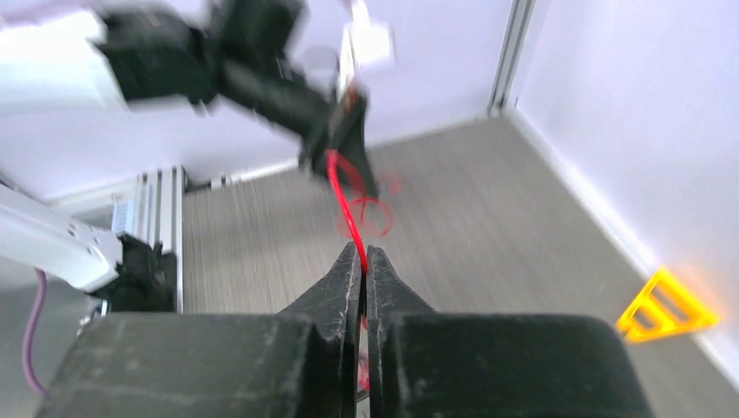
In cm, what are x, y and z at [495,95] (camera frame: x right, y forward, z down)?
(28.9, 87.6, -26.8)

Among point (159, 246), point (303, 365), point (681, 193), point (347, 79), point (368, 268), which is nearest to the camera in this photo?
point (303, 365)

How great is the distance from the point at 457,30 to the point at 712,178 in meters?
0.48

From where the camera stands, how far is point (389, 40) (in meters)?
0.35

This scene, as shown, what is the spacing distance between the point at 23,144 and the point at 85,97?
523 millimetres

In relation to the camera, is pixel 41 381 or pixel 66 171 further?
pixel 66 171

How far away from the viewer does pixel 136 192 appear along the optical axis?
74.5 cm

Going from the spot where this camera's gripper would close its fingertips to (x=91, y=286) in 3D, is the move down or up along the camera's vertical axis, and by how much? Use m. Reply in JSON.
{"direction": "down", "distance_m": 0.077}

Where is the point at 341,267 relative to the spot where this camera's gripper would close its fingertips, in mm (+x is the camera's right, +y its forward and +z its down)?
(-6, -33, 1)

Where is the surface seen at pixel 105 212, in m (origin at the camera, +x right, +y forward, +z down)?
(-0.515, 0.721, 0.005)

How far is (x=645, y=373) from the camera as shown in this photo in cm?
50.4

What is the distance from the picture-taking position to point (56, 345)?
0.57 metres

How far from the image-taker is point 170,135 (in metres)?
0.72

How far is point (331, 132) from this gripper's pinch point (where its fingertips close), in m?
0.24

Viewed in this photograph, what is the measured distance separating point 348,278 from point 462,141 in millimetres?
733

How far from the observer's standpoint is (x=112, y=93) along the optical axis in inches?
11.65

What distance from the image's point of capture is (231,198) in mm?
729

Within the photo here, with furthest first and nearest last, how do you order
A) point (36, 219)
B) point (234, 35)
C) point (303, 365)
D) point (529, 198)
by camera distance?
1. point (529, 198)
2. point (36, 219)
3. point (234, 35)
4. point (303, 365)

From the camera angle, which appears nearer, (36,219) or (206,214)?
(36,219)

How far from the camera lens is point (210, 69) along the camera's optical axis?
31.8 centimetres

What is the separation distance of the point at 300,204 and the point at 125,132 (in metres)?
0.35

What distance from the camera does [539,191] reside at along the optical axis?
0.70m

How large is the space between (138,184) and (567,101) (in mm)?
849

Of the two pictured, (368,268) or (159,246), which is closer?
(368,268)

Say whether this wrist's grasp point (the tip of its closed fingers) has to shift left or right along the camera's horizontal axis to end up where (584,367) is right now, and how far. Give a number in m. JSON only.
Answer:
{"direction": "right", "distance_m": 0.021}

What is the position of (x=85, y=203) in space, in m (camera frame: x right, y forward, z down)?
(-0.562, 0.733, -0.014)

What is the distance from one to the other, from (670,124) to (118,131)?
0.90 metres
